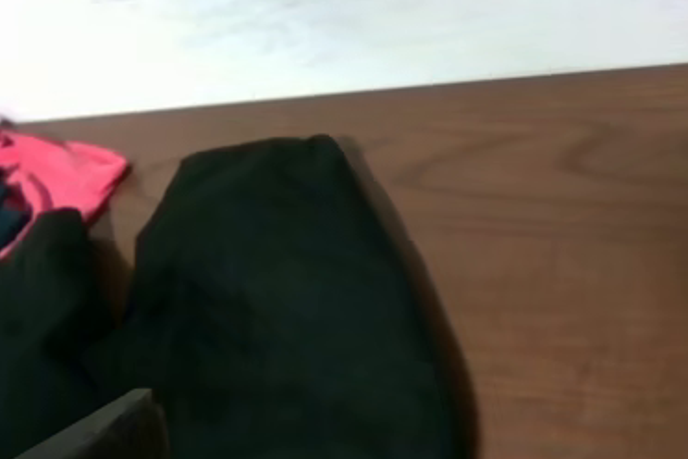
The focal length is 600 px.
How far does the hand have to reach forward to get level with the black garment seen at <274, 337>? 11.4 in
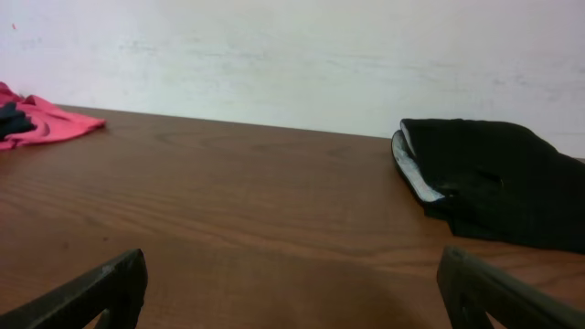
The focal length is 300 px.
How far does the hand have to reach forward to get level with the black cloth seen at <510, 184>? 11.2 in
